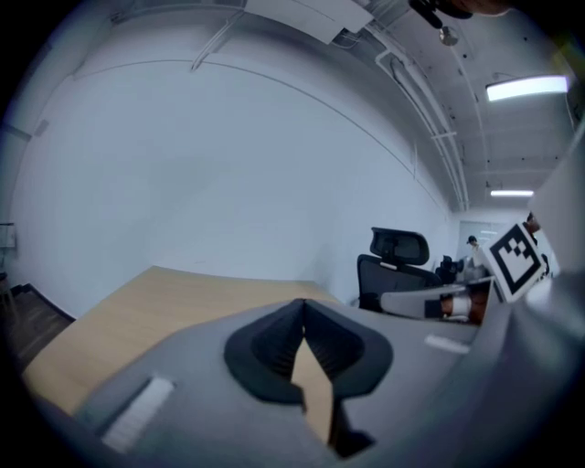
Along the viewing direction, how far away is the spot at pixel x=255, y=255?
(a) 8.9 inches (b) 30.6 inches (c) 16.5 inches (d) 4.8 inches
b
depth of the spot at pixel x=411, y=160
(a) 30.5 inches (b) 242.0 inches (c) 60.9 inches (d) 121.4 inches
c
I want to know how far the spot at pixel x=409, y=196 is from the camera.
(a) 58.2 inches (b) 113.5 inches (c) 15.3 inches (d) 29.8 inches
a
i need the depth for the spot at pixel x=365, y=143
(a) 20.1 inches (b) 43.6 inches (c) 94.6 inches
b
